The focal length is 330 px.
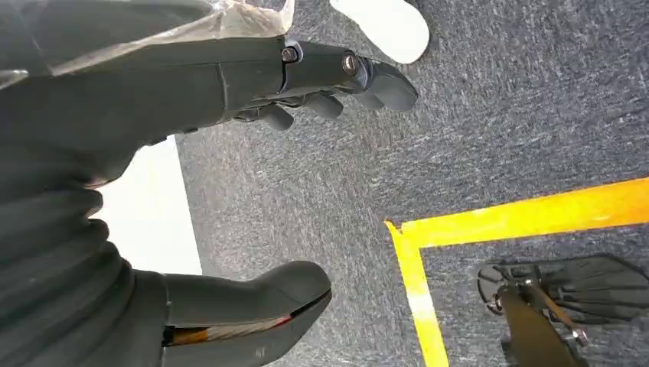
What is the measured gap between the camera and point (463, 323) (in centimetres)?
64.5

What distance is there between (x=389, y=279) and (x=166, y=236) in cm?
111.2

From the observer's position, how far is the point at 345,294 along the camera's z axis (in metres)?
0.87

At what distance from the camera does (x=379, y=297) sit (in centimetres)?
78.7

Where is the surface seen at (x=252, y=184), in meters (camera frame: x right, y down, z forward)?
(-0.262, -0.002, 1.113)

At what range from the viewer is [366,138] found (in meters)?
0.75

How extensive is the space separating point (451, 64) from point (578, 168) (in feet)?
0.88

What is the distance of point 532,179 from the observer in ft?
1.73

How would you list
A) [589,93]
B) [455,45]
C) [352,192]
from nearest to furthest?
[589,93] < [455,45] < [352,192]

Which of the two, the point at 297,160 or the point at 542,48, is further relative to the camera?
the point at 297,160

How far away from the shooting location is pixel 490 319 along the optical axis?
605 mm

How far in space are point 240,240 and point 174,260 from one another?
1.481 ft

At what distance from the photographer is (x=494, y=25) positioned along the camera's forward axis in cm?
53.6

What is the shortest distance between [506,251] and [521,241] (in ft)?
0.11

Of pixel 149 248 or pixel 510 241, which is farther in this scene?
pixel 149 248

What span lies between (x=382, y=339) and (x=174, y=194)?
1163mm

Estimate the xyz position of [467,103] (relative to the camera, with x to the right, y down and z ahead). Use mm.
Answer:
(245, -146, 582)

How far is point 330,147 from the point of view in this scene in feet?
2.76

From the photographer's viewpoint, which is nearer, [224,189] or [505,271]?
[505,271]

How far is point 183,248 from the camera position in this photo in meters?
1.50

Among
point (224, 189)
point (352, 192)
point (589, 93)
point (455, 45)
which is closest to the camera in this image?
point (589, 93)

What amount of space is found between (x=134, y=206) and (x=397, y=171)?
1201 millimetres

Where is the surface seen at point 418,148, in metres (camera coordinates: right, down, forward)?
(0.178, -0.074, 0.665)
